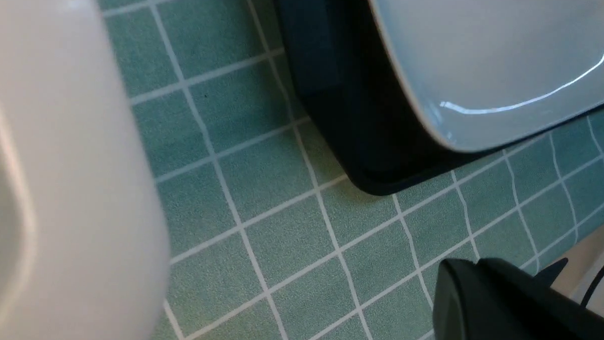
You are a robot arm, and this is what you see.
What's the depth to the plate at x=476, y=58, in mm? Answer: 301 mm
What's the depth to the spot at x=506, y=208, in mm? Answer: 326 mm
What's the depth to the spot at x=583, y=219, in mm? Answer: 366 mm
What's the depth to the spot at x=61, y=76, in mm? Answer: 71 mm
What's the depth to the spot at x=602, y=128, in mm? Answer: 374 mm
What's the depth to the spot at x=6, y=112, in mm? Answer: 68 mm
